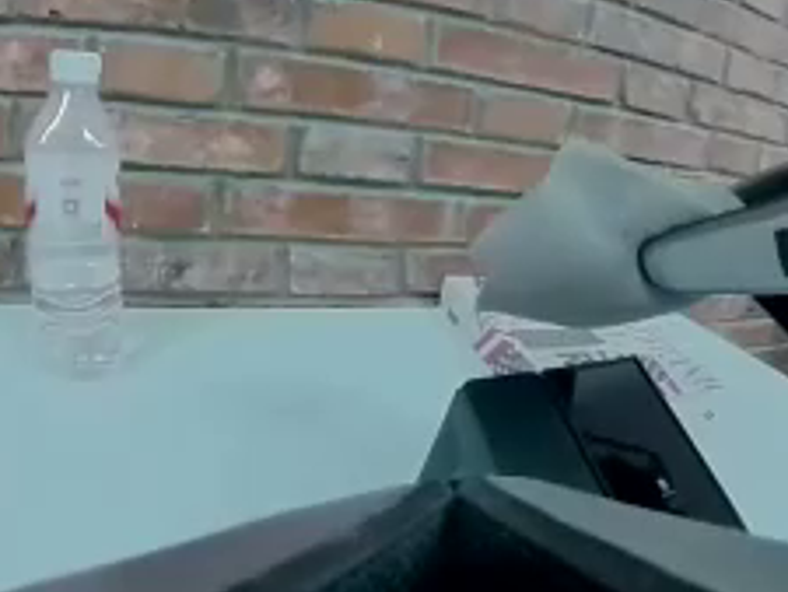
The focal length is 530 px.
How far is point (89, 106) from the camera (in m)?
0.304
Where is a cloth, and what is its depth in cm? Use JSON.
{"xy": [558, 257], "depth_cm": 23.7}
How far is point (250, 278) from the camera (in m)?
0.495
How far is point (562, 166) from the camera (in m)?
0.238
